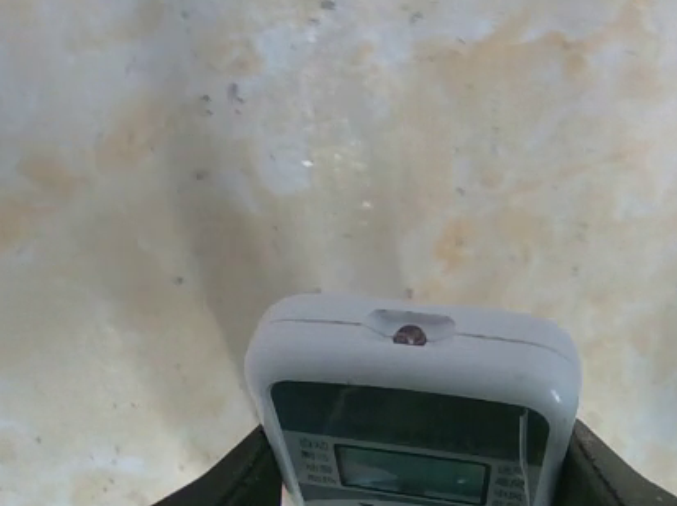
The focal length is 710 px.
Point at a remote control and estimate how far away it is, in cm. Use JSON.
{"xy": [415, 459], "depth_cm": 12.6}
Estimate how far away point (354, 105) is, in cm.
16.9
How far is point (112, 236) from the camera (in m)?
0.16
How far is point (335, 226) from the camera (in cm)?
18.2
